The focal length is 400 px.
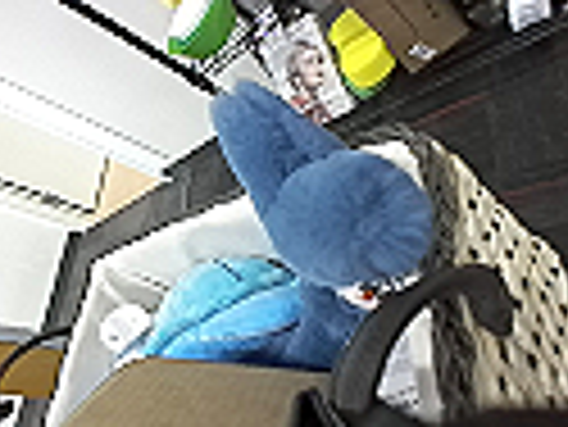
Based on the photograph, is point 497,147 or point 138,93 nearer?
point 497,147

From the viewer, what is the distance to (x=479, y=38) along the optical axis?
0.869 m

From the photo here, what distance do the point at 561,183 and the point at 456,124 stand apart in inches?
12.17

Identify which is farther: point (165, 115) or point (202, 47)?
point (165, 115)

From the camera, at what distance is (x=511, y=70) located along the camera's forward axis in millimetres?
1023

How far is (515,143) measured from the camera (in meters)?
0.950

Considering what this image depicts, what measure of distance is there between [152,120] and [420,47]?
4.345ft

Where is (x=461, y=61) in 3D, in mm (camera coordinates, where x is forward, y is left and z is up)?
(922, -403, 347)

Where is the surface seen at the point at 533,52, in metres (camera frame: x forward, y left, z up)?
(0.997, -0.611, 0.395)

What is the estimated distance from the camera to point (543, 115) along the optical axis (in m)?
0.929

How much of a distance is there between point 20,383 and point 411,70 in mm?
1540

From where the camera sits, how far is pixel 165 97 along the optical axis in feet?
5.622

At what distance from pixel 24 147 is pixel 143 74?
1870 millimetres

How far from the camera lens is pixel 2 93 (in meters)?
1.674

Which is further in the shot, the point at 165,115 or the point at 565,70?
the point at 165,115

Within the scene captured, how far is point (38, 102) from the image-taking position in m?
1.729

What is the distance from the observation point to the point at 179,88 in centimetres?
166.8
